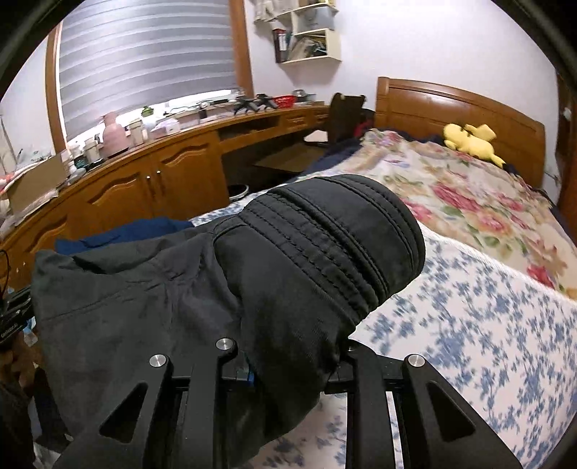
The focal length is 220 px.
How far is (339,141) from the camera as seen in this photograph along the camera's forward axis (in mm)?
1132

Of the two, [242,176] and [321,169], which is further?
[242,176]

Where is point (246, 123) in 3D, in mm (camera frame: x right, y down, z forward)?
(-243, -716, 1166)

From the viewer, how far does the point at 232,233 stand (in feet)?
0.338

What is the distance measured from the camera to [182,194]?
3.228ft

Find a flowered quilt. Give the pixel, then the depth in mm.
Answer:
(465,195), 662 mm

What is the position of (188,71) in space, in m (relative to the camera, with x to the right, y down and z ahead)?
(-0.658, -1.146, 1.037)

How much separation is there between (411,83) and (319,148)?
0.902m

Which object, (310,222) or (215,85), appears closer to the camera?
(310,222)

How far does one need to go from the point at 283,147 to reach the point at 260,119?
0.302 m

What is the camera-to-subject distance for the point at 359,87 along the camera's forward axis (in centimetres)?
140.6

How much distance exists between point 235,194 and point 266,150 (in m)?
0.361

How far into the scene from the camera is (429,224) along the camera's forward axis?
1.616 feet

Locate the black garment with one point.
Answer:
(202, 310)

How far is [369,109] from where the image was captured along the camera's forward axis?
1.431 metres

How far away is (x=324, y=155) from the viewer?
101.7 cm

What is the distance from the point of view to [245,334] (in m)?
0.083

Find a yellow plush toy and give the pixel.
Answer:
[471,141]

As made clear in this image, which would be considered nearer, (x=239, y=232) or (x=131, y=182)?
(x=239, y=232)

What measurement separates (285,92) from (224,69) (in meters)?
0.655
